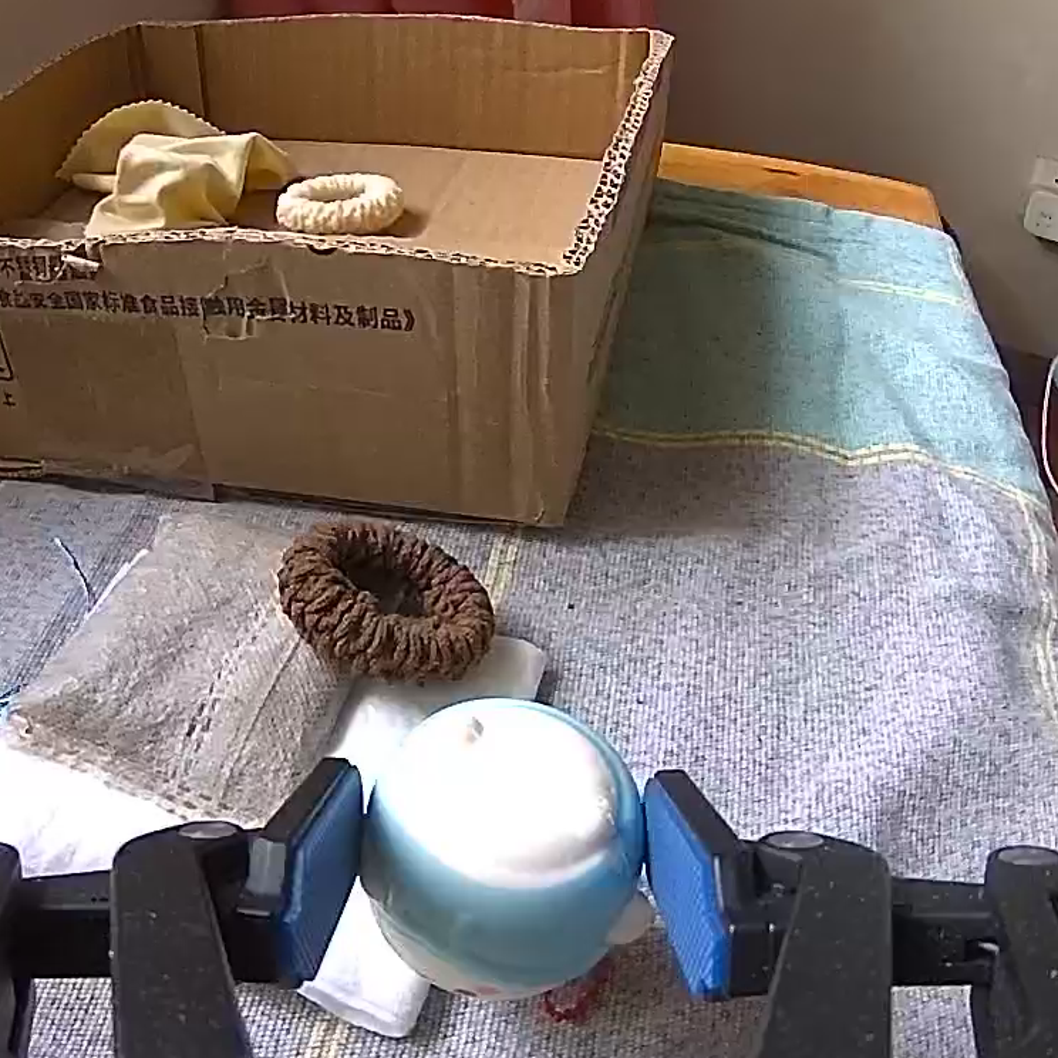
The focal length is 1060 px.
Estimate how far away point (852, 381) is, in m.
0.33
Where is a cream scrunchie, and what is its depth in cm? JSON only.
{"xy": [354, 199], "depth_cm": 37.2}
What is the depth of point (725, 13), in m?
1.12
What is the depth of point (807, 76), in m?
1.14
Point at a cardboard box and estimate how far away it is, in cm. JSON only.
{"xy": [425, 366], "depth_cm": 24.4}
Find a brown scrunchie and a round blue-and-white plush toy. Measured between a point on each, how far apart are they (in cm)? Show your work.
Brown scrunchie: at (378, 597), depth ≈ 24.3 cm
Round blue-and-white plush toy: at (505, 815), depth ≈ 12.8 cm
Offset in the image plane ≈ 3.6 cm
Depth offset = 24.3 - 12.8 = 11.5 cm
Distance = sqrt(offset in the image plane^2 + depth offset^2) = sqrt(3.6^2 + 11.5^2) = 12.1 cm
